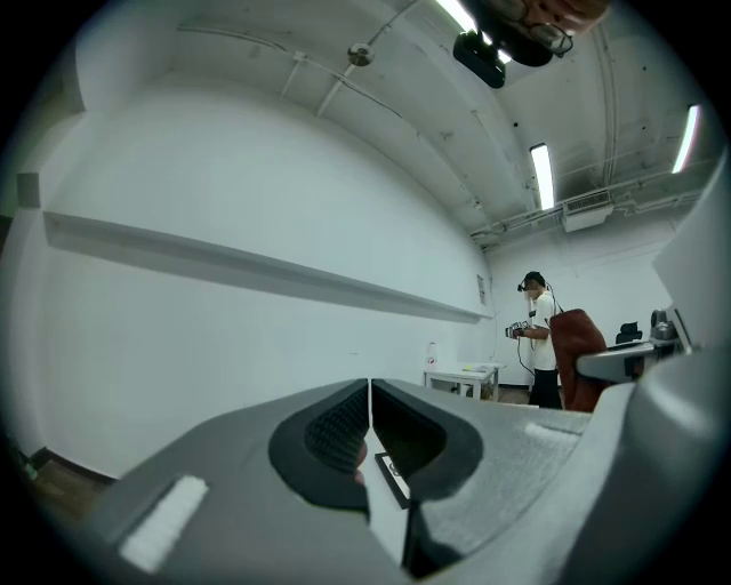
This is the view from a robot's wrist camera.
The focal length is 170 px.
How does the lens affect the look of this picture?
It is a fisheye view with curved lines and dark, rounded corners.
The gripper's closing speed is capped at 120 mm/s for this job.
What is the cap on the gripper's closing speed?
The closing speed is capped at 120 mm/s.
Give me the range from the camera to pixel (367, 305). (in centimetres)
130
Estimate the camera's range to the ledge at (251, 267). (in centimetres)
85
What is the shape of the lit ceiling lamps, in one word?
Rectangular
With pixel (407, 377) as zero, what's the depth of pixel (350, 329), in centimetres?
-26
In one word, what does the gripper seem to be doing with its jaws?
Grasping
